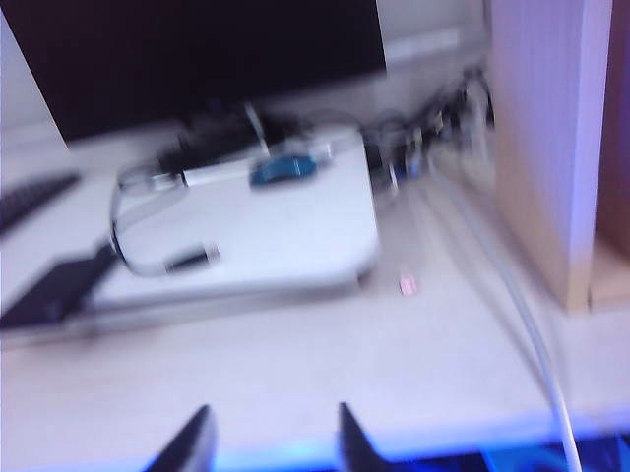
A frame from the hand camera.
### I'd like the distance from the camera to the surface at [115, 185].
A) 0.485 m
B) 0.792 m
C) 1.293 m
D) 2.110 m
B) 0.792 m

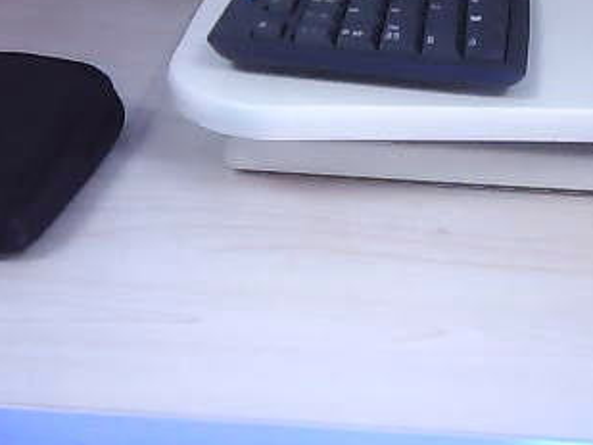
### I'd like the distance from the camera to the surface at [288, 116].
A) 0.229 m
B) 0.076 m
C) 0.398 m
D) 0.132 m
C) 0.398 m

